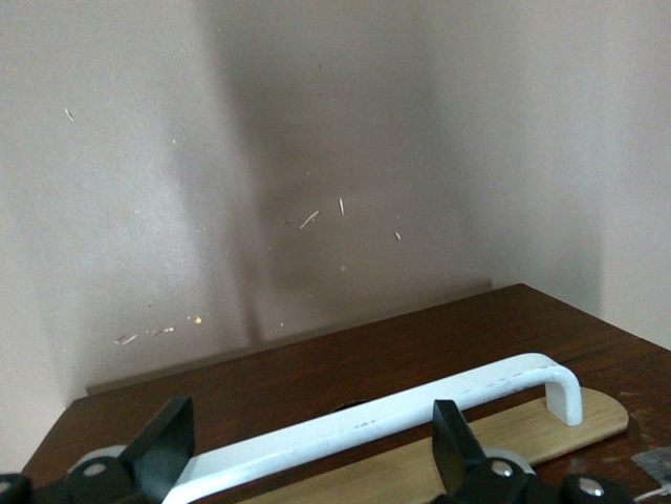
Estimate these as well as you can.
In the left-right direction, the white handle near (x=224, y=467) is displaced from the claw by 30 millimeters left.
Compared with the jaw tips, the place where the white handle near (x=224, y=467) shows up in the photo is lower.
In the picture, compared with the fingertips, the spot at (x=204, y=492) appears lower.
